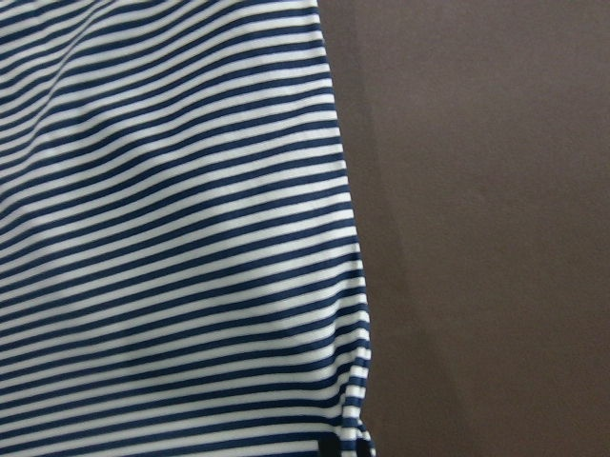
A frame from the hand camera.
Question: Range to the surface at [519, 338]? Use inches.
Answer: 6.3 inches

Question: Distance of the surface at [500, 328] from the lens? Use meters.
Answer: 0.161 meters

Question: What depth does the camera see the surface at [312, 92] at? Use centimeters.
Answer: 16.9 centimeters

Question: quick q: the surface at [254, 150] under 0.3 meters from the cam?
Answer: Yes

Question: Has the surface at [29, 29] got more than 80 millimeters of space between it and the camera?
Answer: Yes

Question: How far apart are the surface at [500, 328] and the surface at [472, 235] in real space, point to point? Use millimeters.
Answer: 35 millimeters

